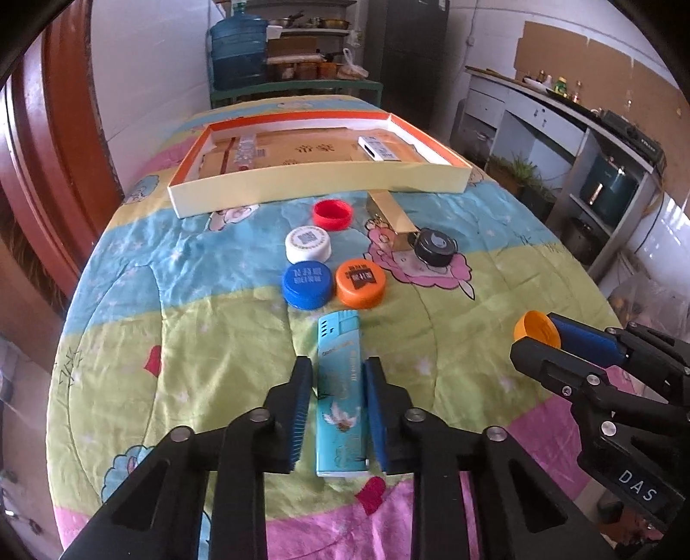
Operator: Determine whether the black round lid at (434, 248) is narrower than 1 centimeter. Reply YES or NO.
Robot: NO
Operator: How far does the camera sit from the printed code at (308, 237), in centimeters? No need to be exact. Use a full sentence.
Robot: The depth of the printed code at (308, 237) is 17 centimeters.
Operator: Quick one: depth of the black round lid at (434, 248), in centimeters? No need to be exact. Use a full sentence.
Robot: The camera is separated from the black round lid at (434, 248) by 18 centimeters.
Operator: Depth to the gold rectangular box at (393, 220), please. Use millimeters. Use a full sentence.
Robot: The camera is separated from the gold rectangular box at (393, 220) by 185 millimeters.
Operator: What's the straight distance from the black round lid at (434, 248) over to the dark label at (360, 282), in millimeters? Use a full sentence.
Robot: The real-world distance between the black round lid at (434, 248) and the dark label at (360, 282) is approximately 66 millimeters.
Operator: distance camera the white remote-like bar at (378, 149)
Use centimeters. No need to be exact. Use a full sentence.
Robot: Relative to the camera, the white remote-like bar at (378, 149) sits at a depth of 28 centimeters.
